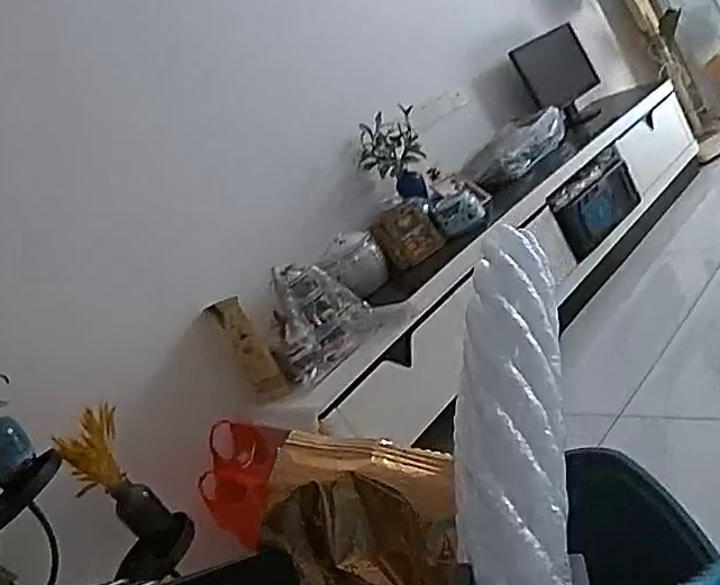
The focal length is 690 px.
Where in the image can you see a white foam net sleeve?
[512,422]

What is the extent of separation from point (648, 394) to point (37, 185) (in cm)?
155.5

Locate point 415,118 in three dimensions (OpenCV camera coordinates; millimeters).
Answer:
(160, -566, 2195)

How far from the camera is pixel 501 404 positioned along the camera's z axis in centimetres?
11.9

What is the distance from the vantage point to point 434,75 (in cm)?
226.2

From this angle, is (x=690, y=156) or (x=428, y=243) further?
(x=690, y=156)

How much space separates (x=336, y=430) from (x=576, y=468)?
3.953 ft

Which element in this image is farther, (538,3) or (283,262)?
(538,3)

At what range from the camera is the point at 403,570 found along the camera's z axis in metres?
0.20

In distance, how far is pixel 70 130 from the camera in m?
1.62

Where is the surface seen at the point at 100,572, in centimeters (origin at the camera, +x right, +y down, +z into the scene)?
(-63.6, 61.1, 144.8)

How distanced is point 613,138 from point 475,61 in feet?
1.87

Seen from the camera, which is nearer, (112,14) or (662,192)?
(112,14)

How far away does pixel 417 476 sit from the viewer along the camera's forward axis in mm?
205

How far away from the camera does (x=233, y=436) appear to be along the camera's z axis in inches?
63.32

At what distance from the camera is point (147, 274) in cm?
168.1

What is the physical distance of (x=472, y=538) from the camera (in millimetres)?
105

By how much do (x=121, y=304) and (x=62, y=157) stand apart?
0.41 metres
